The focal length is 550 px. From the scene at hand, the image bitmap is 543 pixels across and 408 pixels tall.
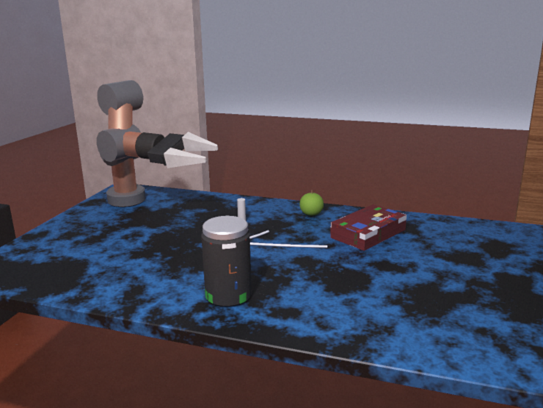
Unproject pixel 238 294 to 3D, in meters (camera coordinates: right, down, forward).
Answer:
(-0.062, 0.167, 1.016)

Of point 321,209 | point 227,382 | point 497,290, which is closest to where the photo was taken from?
point 497,290

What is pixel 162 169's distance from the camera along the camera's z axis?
282.8cm

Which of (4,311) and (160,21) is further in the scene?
(160,21)

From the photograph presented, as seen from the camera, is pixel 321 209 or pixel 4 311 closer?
pixel 321 209

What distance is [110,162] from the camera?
1475 millimetres

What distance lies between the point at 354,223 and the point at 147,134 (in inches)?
21.59

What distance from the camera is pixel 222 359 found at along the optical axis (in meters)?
2.059

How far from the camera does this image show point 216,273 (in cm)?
99.7

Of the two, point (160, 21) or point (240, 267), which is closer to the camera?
point (240, 267)

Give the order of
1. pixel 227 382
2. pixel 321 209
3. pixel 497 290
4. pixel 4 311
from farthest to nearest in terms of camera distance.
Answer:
pixel 4 311
pixel 227 382
pixel 321 209
pixel 497 290

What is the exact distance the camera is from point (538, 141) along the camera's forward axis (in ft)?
6.773

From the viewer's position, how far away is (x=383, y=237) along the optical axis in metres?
1.279

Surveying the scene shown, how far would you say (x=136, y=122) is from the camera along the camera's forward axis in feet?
9.113

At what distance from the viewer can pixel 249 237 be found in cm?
100.6

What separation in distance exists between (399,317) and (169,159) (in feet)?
2.094

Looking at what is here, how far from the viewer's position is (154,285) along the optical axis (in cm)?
110.3

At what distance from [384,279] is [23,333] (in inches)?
67.09

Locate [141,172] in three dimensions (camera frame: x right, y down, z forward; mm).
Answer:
(-676, -165, 2873)

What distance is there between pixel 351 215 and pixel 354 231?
8.7 centimetres

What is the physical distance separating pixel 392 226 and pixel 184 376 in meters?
1.059

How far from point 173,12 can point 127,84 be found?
4.049 ft

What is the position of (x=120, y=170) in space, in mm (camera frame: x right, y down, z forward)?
(-408, -89, 1490)
